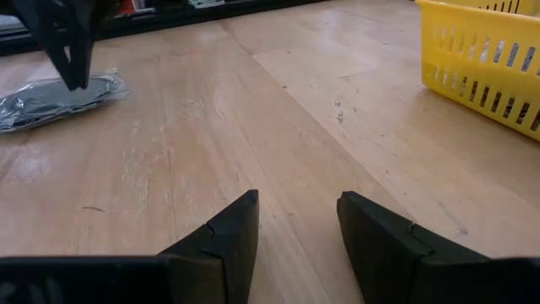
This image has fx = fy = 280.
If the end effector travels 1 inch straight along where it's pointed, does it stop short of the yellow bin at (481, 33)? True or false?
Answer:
True.
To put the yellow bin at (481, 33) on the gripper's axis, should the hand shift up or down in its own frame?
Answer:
Up.
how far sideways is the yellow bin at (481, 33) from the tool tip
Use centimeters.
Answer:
Right by 9.8 centimeters.
